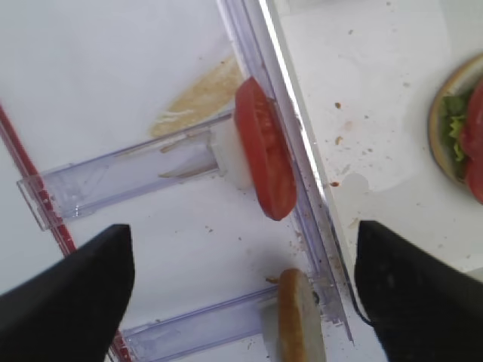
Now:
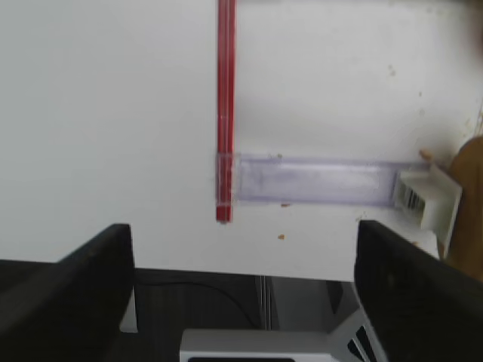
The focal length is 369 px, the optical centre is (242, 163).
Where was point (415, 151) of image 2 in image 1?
[262, 279]
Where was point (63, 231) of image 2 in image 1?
out of view
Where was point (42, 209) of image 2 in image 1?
out of view
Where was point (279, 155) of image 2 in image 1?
[157, 320]
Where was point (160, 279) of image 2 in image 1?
out of view
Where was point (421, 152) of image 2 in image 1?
[268, 279]
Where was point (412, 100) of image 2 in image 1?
[237, 245]
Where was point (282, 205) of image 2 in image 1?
[180, 358]
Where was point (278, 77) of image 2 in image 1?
hidden
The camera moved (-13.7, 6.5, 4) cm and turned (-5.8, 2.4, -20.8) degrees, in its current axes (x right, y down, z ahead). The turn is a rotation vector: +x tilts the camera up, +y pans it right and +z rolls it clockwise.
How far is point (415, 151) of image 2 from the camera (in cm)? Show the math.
Match in image 1: (262, 279)
Lens distortion: small
With the camera's turn undone = (262, 279) rotated by (5.8, -2.4, 20.8) degrees = (212, 237)
Shift in x = 212 − 415 = -203 px
Pixels from centre = 212 − 242 = -30 px
Depth = (focal length × move right − pixels from centre × move ahead) ÷ shift = (369 × (-13.7) − (-30) × 4) ÷ (-203) = (-5055.3 − (-120)) ÷ (-203) = -4935.3 ÷ (-203) = 24.3 cm
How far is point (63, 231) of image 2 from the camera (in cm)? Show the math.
Match in image 1: out of view, so can't triangulate
Estimated depth ≈ 28.3 cm
